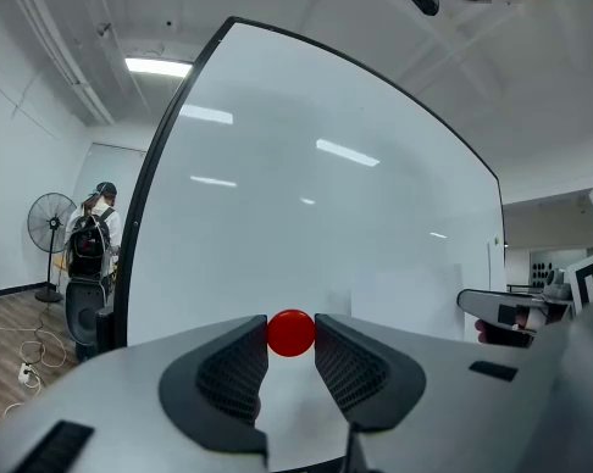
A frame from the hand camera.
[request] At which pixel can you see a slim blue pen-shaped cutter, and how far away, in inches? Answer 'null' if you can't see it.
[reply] null
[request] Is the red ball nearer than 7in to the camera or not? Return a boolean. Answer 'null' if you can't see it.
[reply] True
